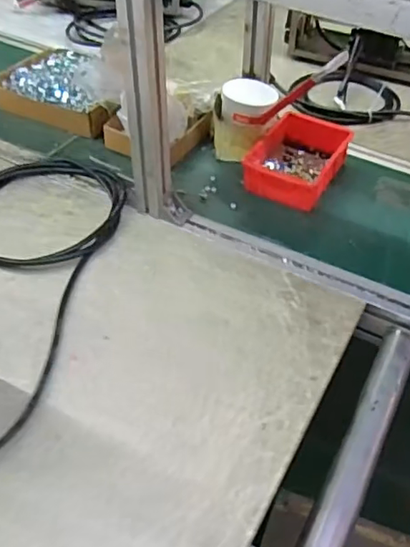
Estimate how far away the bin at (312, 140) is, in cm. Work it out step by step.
Edge pixels: (252, 146), (336, 176)
Real size: about 15.4 cm
Size in the image = sqrt((336 - 252)^2 + (176 - 146)^2) = 89 px
Focal length: about 570 px
Distance from the camera = focal length * real size / size in the image = 570 * 15.4 / 89 = 98.6 cm
